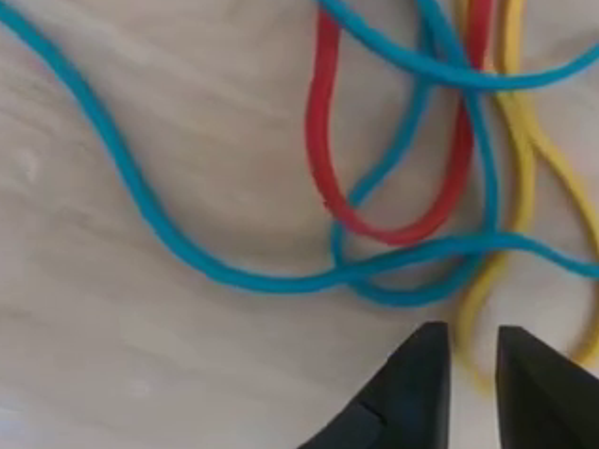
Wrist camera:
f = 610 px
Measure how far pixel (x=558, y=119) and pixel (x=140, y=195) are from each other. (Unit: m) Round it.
about 0.07 metres
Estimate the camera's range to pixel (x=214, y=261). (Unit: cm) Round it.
about 10 centimetres
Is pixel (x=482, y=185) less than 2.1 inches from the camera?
no
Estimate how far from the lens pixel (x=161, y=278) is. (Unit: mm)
about 104 millimetres
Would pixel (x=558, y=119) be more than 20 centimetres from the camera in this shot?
no
